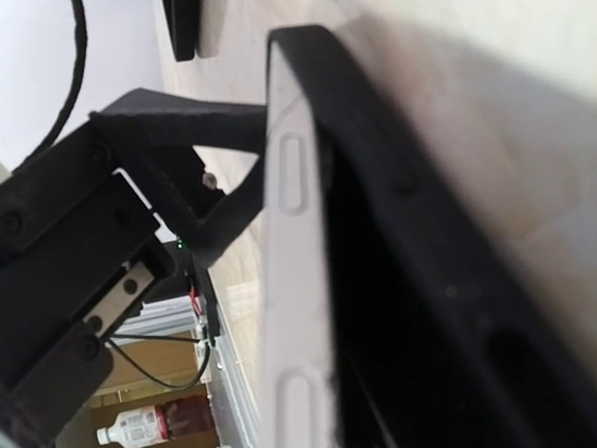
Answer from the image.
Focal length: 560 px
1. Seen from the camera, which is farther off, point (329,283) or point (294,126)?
point (294,126)
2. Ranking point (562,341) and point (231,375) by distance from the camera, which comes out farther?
point (231,375)
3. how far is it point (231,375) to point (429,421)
43.1 cm
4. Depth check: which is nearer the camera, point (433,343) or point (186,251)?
point (433,343)
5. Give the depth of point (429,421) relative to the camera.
7.1 cm
